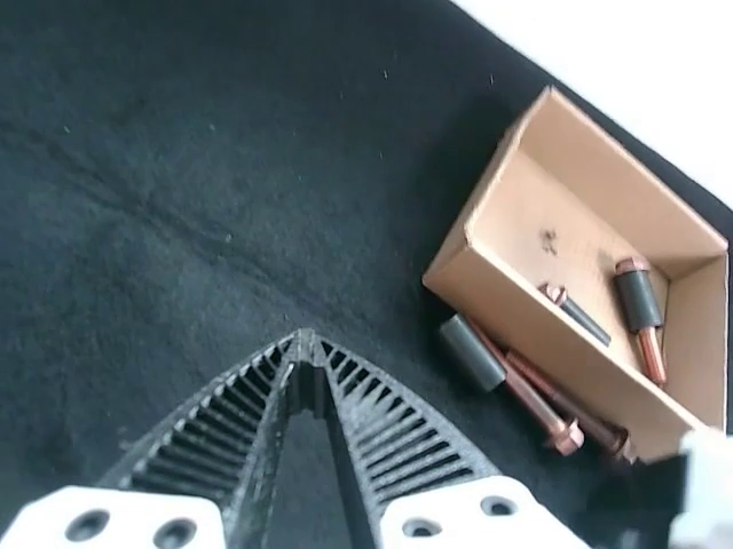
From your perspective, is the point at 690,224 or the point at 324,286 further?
the point at 690,224

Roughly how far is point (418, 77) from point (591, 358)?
0.604 feet

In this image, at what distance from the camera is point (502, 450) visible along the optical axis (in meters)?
0.21

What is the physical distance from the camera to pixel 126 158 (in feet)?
0.63

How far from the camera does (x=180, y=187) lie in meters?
0.20

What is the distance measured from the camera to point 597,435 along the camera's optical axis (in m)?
0.24

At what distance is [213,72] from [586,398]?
0.22 m

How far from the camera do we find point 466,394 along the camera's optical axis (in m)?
0.22

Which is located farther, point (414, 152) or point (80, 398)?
point (414, 152)

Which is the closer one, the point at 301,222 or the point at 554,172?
the point at 301,222

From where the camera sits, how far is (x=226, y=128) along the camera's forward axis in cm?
22.0

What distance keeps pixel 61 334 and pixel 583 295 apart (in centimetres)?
25.7

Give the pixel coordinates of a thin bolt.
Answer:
(577, 313)

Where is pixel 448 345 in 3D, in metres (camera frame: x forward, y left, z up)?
(0.223, -0.040, -0.034)

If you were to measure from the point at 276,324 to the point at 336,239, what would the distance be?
0.162ft

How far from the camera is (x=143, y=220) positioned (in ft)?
0.61

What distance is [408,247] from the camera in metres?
0.24

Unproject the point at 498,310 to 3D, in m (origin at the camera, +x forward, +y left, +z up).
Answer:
(0.228, -0.063, -0.019)
